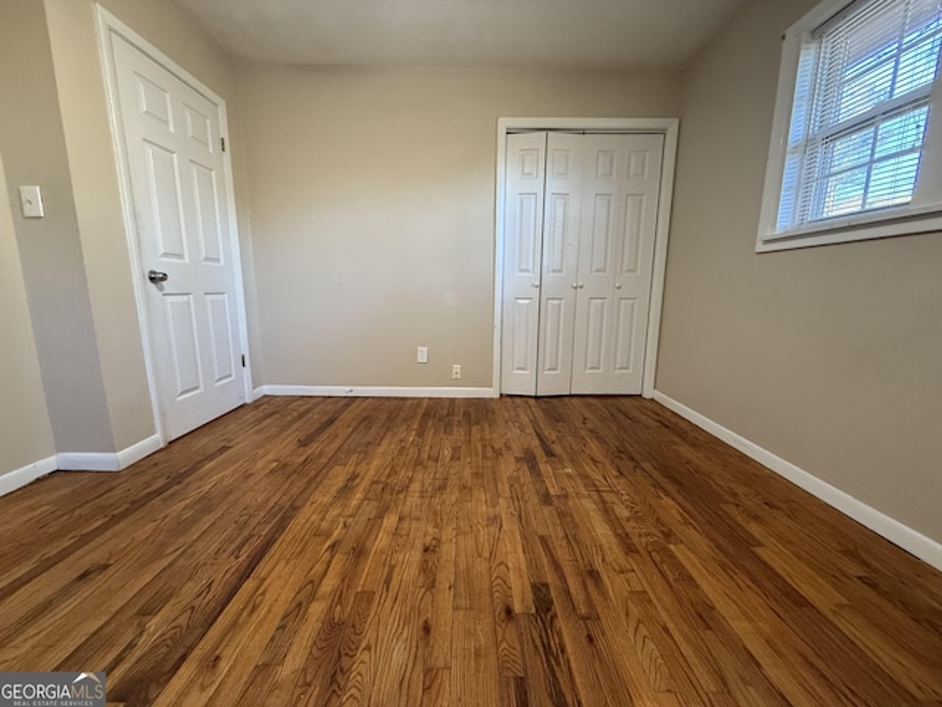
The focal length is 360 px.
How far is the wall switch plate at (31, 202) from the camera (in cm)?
152.9
